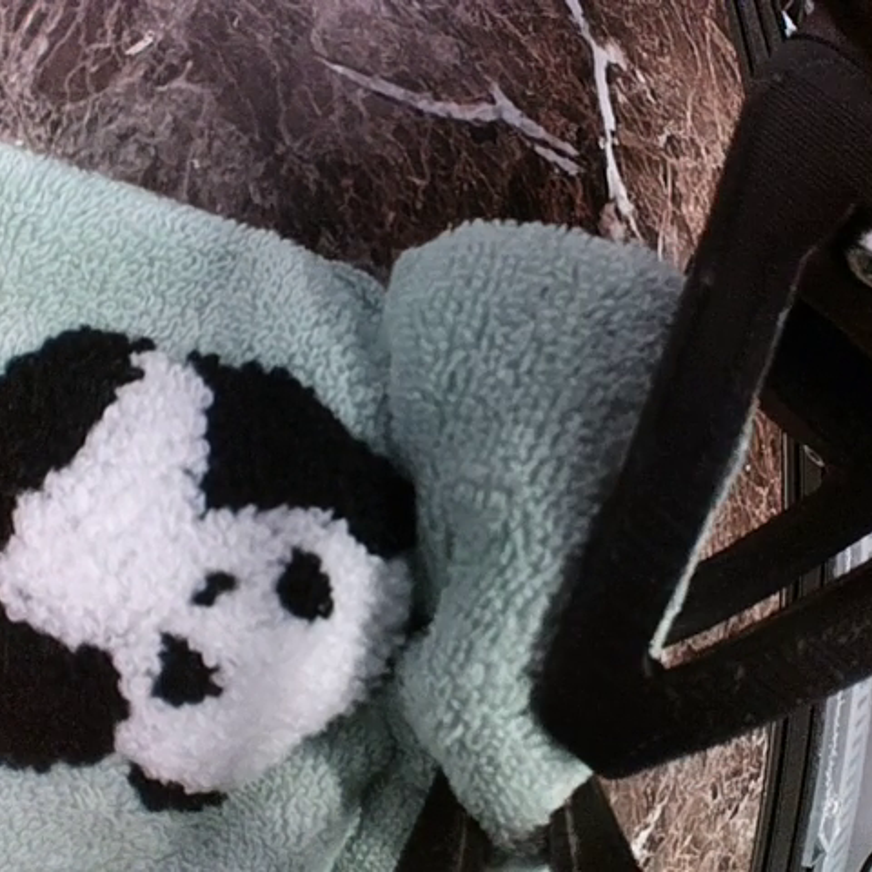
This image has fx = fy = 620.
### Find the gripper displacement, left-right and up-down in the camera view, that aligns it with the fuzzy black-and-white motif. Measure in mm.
left: 39 mm, up: 50 mm

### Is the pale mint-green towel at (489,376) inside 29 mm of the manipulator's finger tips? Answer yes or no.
no

